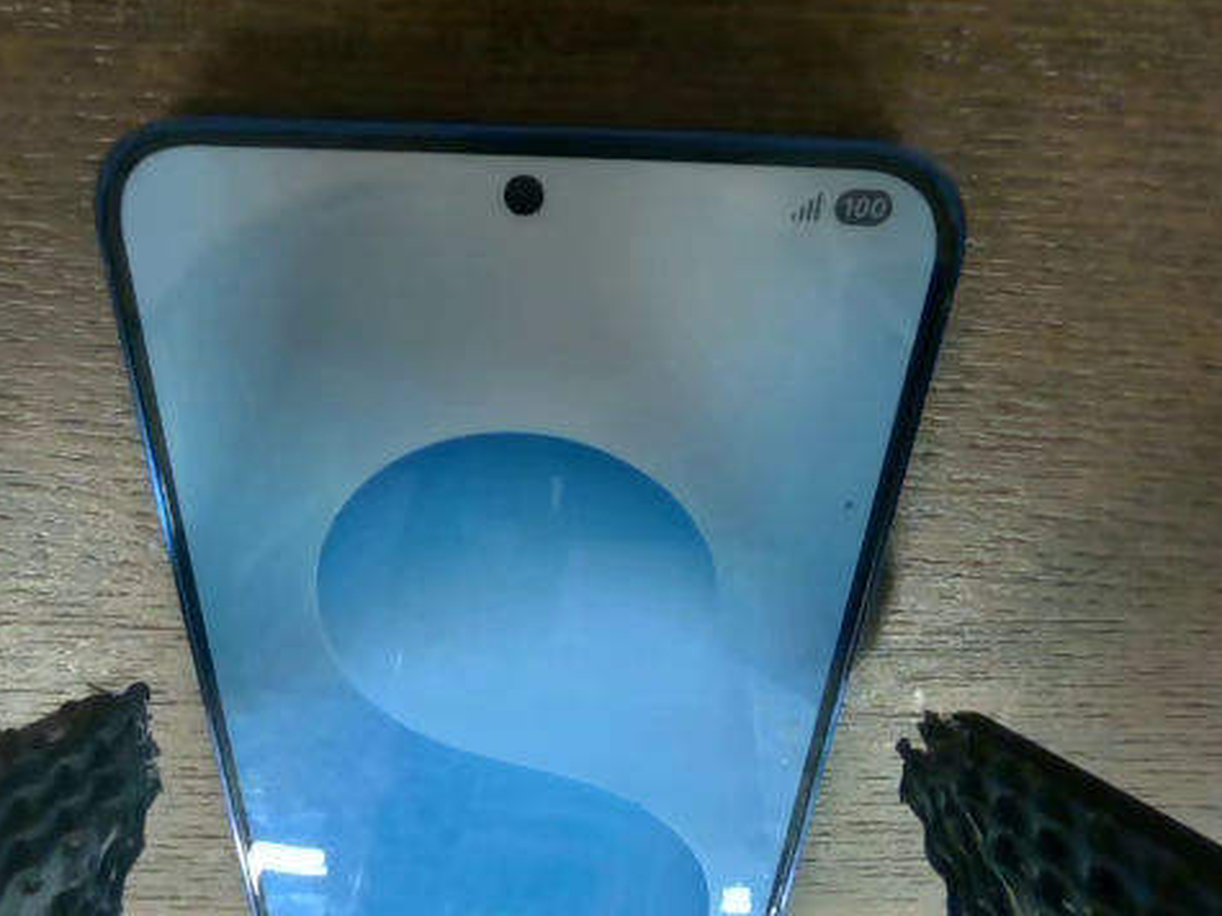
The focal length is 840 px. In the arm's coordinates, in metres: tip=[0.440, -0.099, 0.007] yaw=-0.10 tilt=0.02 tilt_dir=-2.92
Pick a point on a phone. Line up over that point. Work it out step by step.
Phone: pixel (533, 358)
Spot straight below the gripper: (542, 714)
Gap right in the image ~ -0.002 m
Gap up in the image ~ 0.045 m
Image right, in the arm's axes = (cos(yaw), sin(yaw)) = (cos(-0.10), sin(-0.10)) = (0.995, -0.100)
Image up, in the arm's axes = (-sin(yaw), cos(yaw)) = (0.100, 0.995)
Move = gap right * image right + gap up * image up = -0.002 * (0.995, -0.100) + 0.045 * (0.100, 0.995) = (0.003, 0.045) m
Goal = tip + move = (0.440, -0.099) + (0.003, 0.045) = (0.443, -0.054) m
Length of the move = sqrt(0.003**2 + 0.045**2) = 0.045 m
Already lined up (within 0.02 m)? 0.045 >= 0.02, so no
